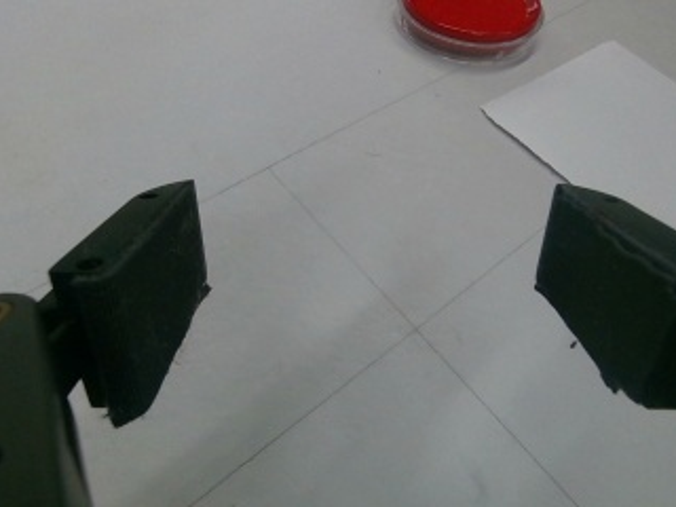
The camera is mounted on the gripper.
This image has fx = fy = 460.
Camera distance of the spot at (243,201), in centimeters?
Roughly 18.5 centimeters.
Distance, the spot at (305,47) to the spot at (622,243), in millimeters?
The distance is about 207 millimeters.
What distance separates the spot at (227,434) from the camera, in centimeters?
13.8 centimeters.
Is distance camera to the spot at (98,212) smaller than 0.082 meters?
No
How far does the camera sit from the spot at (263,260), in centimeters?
It's 17.1 centimeters away.
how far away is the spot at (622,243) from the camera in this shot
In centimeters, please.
The depth is 7.7 centimeters.
